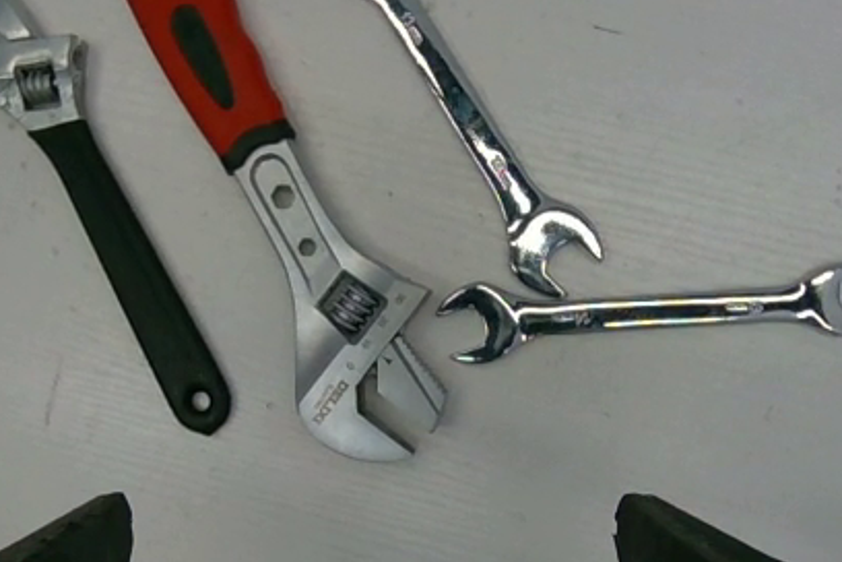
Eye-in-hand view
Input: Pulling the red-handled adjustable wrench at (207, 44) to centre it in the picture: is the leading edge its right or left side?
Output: Right
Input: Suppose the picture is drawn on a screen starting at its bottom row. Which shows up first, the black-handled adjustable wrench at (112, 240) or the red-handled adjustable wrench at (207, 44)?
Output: The black-handled adjustable wrench
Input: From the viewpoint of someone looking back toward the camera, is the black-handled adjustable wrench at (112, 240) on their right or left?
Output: Right
